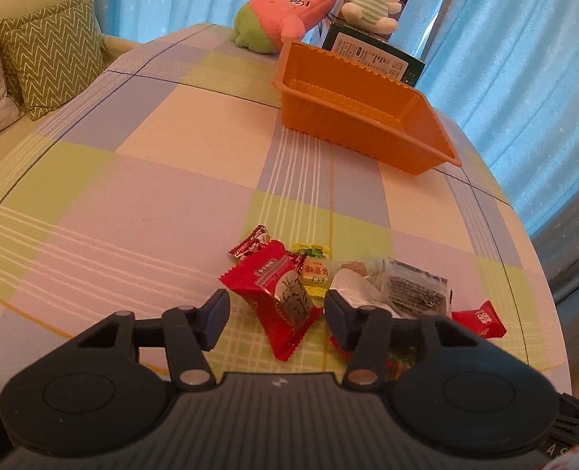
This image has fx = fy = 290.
From the lens, the checked tablecloth seen at column 133, row 198 is about 21.1 cm away.
From the lens, the point at column 343, row 134 is about 33.7 cm away.
From the lens, the red packet seen at column 283, row 305 is about 16.3 cm away.
From the lens, the point at column 261, row 150 is about 30.0 cm away.
